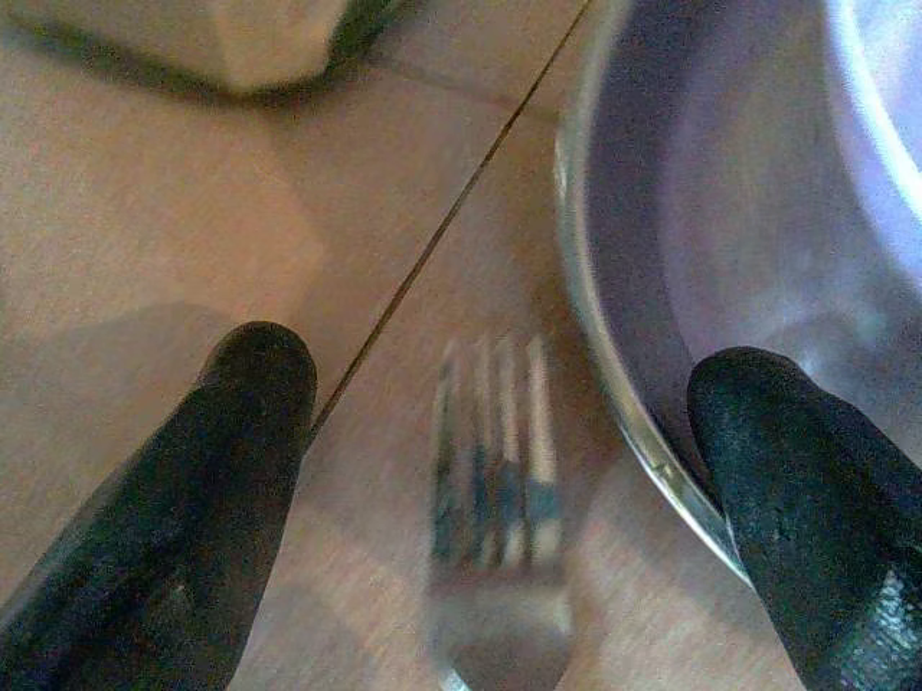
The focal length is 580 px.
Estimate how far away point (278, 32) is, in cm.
13.0
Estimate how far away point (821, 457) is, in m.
0.070
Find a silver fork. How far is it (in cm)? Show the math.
Pixel: (497, 593)
Edge pixels: (434, 514), (559, 514)
Apparent span = 559 − 434 = 125 px
True span ≈ 2.3 cm
Distance from the camera = focal length × true span / apparent span = 580 × 2.3 / 125 = 10.7 cm
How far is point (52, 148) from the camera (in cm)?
15.3
